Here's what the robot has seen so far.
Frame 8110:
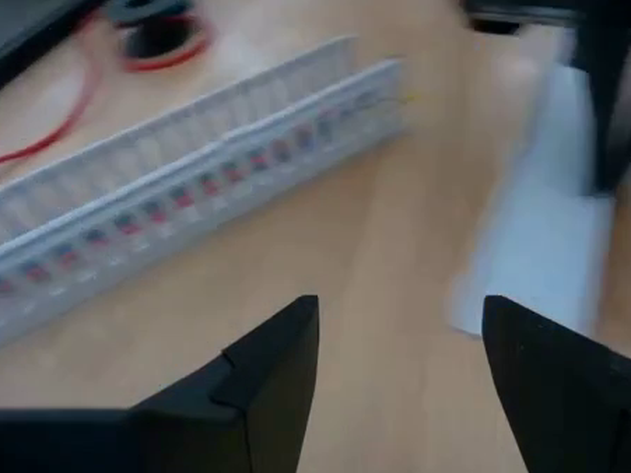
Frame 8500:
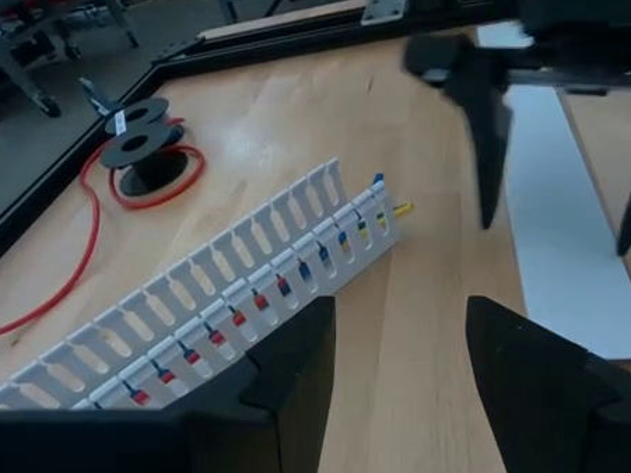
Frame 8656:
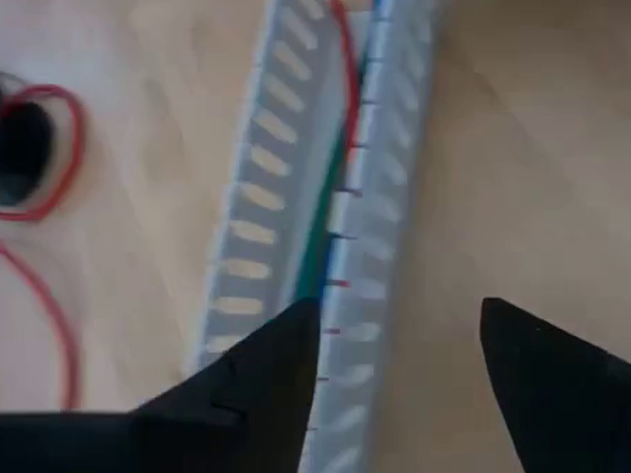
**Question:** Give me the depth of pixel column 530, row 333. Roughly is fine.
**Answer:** It's roughly 8cm from the lens.

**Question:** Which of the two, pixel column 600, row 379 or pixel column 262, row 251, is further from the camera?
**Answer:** pixel column 262, row 251

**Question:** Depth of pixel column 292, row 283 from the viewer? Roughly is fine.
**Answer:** Somewhere near 19cm.

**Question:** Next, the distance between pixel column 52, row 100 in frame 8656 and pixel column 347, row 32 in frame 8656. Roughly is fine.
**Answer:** Just about 20cm.

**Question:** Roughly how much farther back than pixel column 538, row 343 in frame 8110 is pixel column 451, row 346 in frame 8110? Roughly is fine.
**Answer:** My estimate is 11cm.

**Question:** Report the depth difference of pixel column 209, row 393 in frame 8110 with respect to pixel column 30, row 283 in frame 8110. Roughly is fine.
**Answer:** My estimate is -16cm.

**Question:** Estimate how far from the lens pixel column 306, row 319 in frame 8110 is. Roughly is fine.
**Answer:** It's 9cm away.

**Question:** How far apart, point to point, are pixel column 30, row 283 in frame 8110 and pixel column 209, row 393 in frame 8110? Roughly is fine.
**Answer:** ~19cm

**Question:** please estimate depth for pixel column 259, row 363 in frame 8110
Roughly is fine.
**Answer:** Around 7cm.

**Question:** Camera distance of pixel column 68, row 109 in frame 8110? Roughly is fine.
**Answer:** About 37cm.

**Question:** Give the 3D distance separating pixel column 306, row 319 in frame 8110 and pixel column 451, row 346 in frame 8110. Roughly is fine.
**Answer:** Just about 11cm.

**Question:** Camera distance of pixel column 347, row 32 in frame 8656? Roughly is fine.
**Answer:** The depth is 20cm.

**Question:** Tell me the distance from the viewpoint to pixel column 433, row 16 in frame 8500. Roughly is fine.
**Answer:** That's 49cm.

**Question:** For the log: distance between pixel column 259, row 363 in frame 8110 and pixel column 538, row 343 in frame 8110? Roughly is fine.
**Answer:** approx 5cm

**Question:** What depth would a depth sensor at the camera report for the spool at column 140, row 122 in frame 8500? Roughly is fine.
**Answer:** Roughly 45cm.

